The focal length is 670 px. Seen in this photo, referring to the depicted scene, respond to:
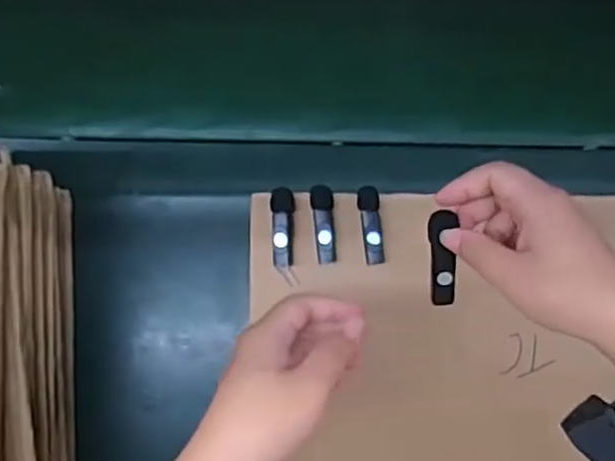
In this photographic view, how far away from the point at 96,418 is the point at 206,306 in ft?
0.446

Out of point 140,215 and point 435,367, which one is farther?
point 140,215

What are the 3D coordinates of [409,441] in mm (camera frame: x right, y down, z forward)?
(89, 184, 566)

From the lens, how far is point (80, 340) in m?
0.643

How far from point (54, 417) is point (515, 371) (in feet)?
1.266

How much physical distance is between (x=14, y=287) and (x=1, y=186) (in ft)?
0.245

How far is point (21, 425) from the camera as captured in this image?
20.83 inches

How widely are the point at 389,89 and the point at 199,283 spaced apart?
0.336 m

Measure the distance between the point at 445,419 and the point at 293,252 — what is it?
195 millimetres

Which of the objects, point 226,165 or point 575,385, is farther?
point 226,165

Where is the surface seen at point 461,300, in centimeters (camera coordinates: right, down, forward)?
(13.7, 6.2, 57.5)

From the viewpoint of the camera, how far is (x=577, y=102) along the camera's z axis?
0.717 meters

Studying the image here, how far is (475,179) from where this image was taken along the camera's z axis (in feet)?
1.281

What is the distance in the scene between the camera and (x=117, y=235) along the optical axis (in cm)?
65.1

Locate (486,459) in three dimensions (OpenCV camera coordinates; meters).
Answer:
(0.154, 0.198, 0.548)

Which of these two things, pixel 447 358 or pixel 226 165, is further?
pixel 226 165

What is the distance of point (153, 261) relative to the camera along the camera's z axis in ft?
2.126

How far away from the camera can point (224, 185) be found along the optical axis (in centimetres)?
69.0

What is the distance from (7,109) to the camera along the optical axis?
0.702m

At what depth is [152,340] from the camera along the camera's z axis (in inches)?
25.00

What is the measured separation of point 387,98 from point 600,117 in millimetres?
247
